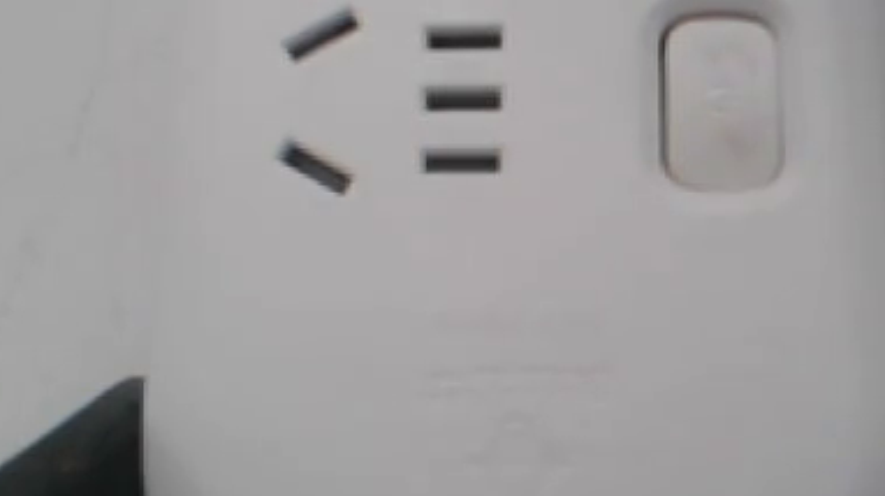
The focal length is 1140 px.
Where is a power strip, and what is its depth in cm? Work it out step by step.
Pixel: (522, 395)
Endpoints: (193, 174), (879, 174)
Span in pixels = 879 − 193 = 686 px
True span ≈ 6.7 cm
Distance from the camera = focal length × true span / span in pixels = 1140 × 6.7 / 686 = 11.1 cm
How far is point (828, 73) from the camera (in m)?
0.11
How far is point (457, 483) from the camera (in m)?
0.10
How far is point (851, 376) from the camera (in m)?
0.10
